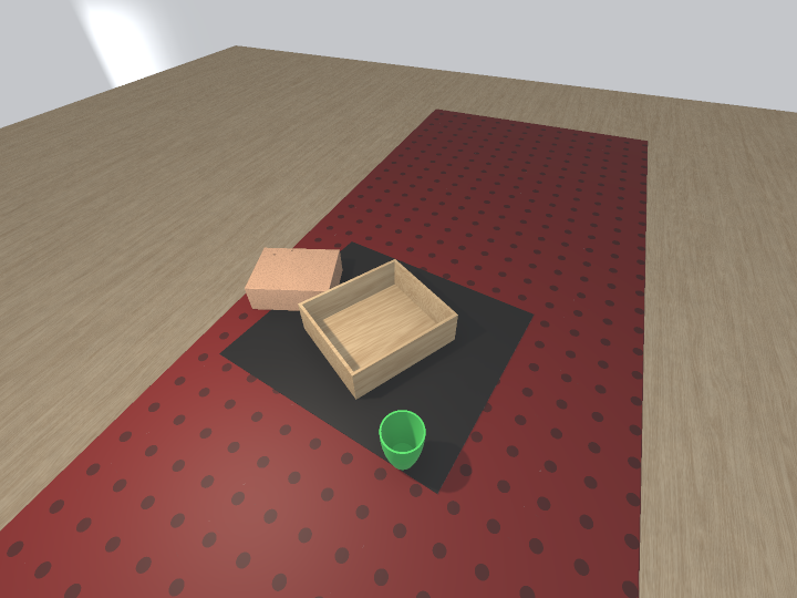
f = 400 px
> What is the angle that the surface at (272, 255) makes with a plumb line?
approximately 90 degrees
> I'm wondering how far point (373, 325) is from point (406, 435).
approximately 235 millimeters
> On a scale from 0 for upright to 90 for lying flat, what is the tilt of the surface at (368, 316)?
approximately 90 degrees
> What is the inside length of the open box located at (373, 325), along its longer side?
approximately 199 millimeters
